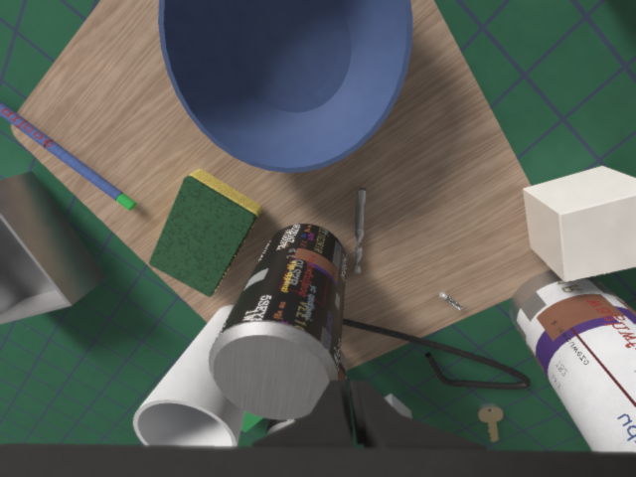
Which of these two is further from the camera: the block seen at (583,223), point (111,139)?
Answer: point (111,139)
From this vantage point, how far off is the sponge seen at (204,232) (cm)? Digits only.
Answer: 24.2
Which has the larger distance to the camera, the cup seen at (194,393) or the can seen at (284,326)?
Answer: cup
is the bolt seen at (448,299) more distant from the lens than the bowl seen at (286,74)
Answer yes or no.
Answer: Yes.
Find the distance between the block seen at (583,223) and point (403,155). (Unit: cm) Digits only.
Answer: 11.0
For point (219,32) and point (403,155), whose distance to the camera is larger?
Answer: point (403,155)
Report the depth value at point (404,306). (Unit: cm) Digits only.
Answer: 28.0
